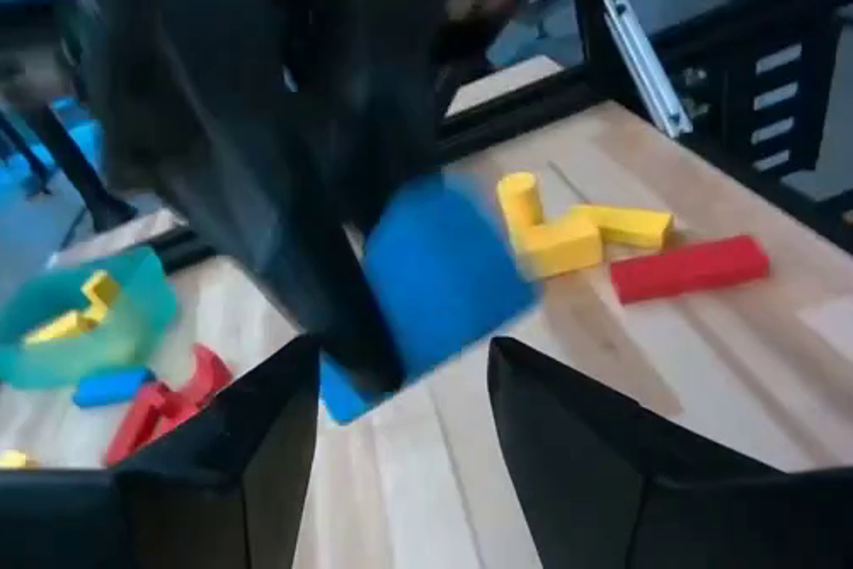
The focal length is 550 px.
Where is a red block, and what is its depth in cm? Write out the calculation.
Pixel: (721, 263)
Edge pixels: (685, 247), (693, 291)
Size in pixels = sqrt((693 - 685)**2 + (291 - 247)**2) = 45 px
Physical size ~ 3.0 cm
Depth = focal length * physical size / size in pixels = 550 * 3.0 / 45 = 36.7 cm
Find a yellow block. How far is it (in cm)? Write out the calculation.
Pixel: (562, 244)
Edge pixels: (531, 253), (598, 234)
Size in pixels = sqrt((598 - 531)**2 + (253 - 234)**2) = 70 px
Physical size ~ 4.8 cm
Depth = focal length * physical size / size in pixels = 550 * 4.8 / 70 = 37.7 cm
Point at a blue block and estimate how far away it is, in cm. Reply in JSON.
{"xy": [104, 389], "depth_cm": 48.4}
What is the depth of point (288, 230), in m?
0.100
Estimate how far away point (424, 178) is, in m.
0.110
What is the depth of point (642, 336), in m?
0.348
